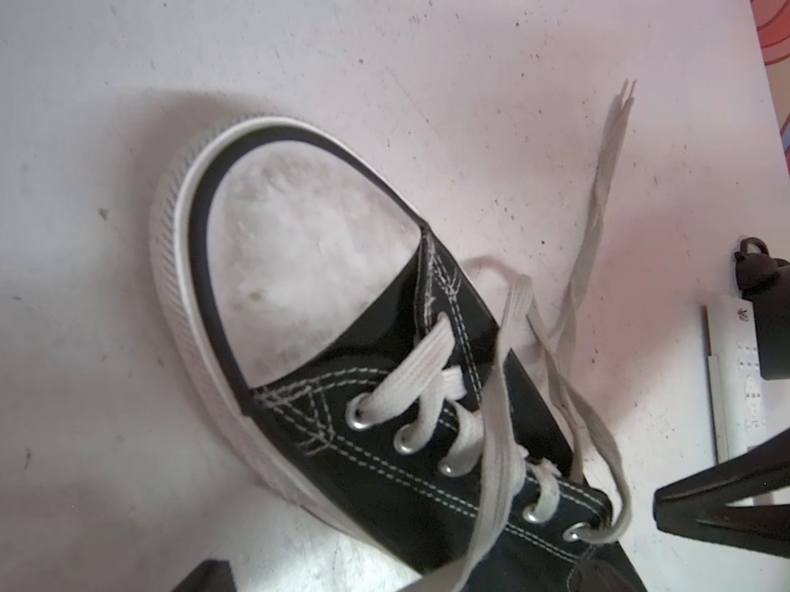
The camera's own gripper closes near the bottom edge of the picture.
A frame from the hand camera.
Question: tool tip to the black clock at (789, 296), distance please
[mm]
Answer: It's 380 millimeters.

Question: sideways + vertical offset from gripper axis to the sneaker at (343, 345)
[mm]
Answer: The in-plane displacement from the gripper axis to the sneaker at (343, 345) amounts to 15 millimeters to the left and 36 millimeters up.

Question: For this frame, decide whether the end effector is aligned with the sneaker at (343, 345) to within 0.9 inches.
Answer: no

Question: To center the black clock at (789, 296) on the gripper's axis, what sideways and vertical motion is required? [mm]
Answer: The alignment correction needed for the black clock at (789, 296) in the gripper frame is 291 millimeters to the right and 31 millimeters down.

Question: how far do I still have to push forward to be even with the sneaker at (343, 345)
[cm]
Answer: Around 3.9 centimeters to go.

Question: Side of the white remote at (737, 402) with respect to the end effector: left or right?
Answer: That's right.

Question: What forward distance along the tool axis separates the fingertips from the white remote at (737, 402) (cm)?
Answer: Something like 17.9 centimeters.

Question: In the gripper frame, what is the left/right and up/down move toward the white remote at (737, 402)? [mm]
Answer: Move the gripper 224 millimeters to the right and 77 millimeters down.

